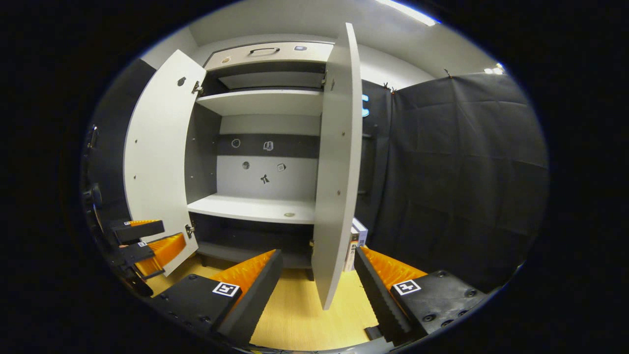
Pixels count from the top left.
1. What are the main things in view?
Open cabinet, gripper jaws, dark curtain
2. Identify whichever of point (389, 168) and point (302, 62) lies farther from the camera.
point (389, 168)
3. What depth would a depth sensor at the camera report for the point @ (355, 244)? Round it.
60 cm
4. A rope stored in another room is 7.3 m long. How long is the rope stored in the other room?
7.3 m
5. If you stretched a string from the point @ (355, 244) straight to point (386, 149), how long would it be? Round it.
88 cm
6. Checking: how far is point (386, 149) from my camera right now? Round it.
112 cm
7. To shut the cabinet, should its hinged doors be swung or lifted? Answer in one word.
Swung
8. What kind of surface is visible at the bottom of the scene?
It is a plain, light yellowish-brown surface that looks like wood.
